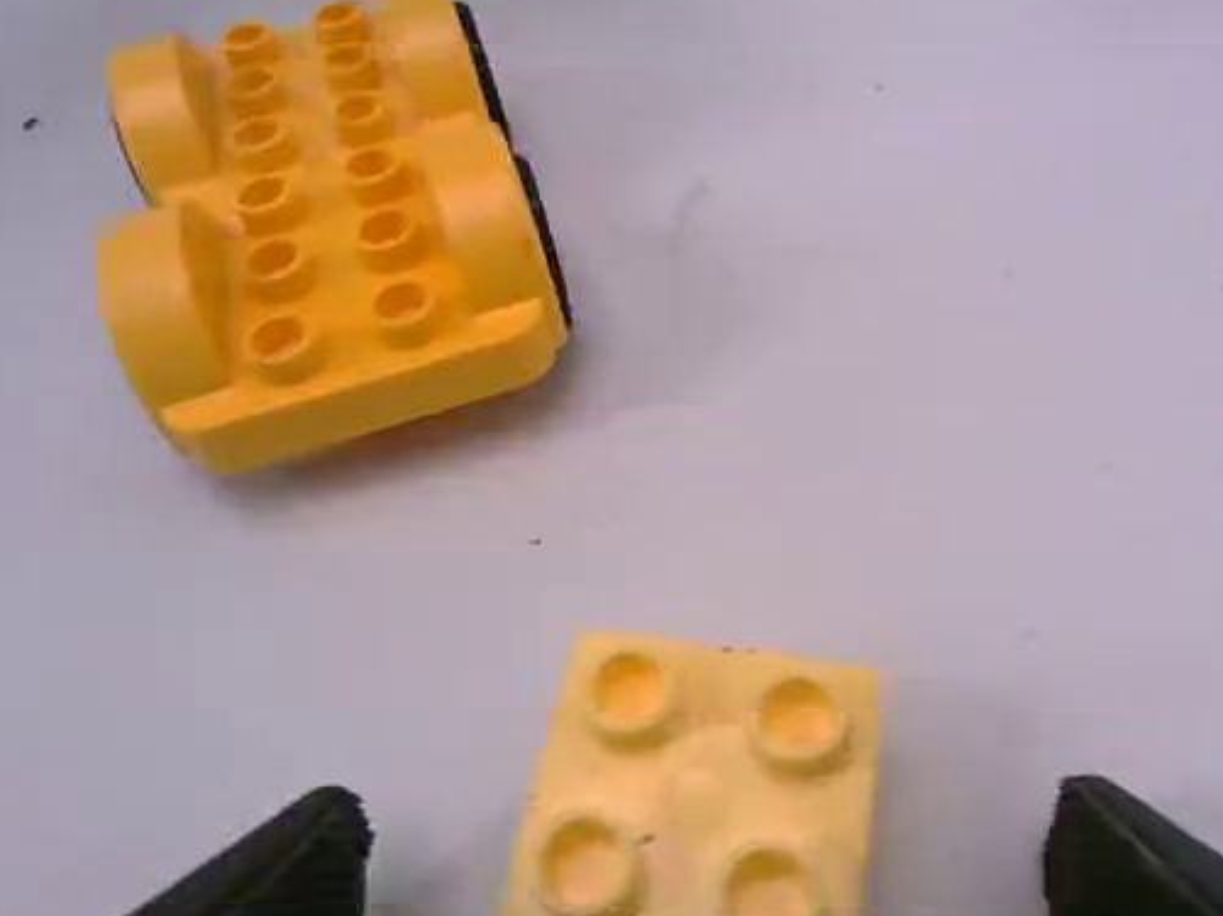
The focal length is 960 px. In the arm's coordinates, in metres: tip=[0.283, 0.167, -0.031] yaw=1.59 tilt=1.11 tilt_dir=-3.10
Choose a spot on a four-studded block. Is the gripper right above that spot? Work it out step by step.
Four-studded block: pixel (694, 817)
Where the gripper would land: (712, 836)
Offset right in the picture ~ 0.000 m
Offset up in the picture ~ -0.003 m
Picture right, in the arm's axes = (cos(yaw), sin(yaw)) = (cos(1.59), sin(1.59)) = (-0.019, 1.000)
Picture up, in the arm's axes = (-sin(yaw), cos(yaw)) = (-1.000, -0.019)
Move = offset right * picture right + offset up * picture up = 0.000 * (-0.019, 1.000) + (-0.003) * (-1.000, -0.019) = (0.003, 0.000) m
Goal = tip + move = (0.283, 0.167) + (0.003, 0.000) = (0.286, 0.167) m
Distance to move = sqrt(0.003**2 + 0.000**2) = 0.003 m
Lined up (within 0.02 m)? 0.003 < 0.02, so yes
